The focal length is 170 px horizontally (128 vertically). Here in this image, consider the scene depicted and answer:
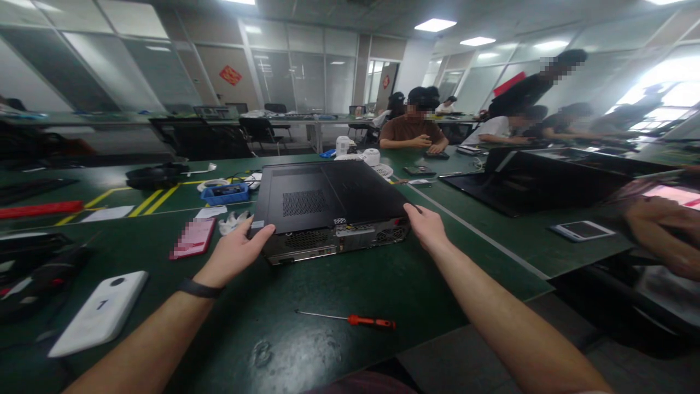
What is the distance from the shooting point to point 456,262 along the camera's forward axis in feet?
0.97

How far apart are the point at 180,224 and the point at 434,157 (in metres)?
1.46

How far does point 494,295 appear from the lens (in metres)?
0.26

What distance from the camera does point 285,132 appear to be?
4335mm

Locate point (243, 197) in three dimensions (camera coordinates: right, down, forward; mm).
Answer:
(-372, 1, 651)

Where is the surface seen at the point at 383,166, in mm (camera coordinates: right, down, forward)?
(207, -202, 860)

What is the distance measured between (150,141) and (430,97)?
2.99 meters

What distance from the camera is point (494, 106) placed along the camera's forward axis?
187.9cm

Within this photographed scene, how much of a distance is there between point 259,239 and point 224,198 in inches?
17.33

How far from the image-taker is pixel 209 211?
605mm

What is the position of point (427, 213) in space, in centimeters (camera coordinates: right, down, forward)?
(19.1, 4.7, 38.5)

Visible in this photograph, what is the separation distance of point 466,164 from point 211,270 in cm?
138.8

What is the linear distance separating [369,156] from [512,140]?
5.671 ft

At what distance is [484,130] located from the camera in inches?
66.49

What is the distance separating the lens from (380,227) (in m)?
0.41

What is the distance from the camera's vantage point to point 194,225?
0.52 metres

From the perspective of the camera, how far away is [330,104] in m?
6.88
